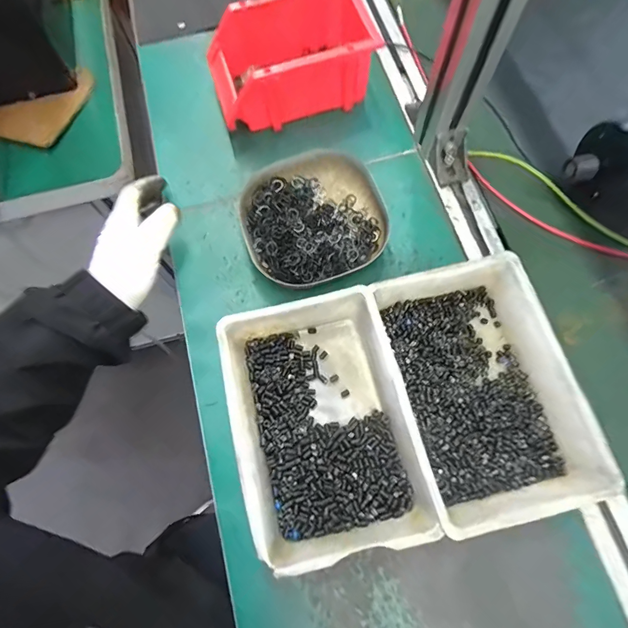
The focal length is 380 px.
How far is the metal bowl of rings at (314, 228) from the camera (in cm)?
40.6
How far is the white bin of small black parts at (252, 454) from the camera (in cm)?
32.8
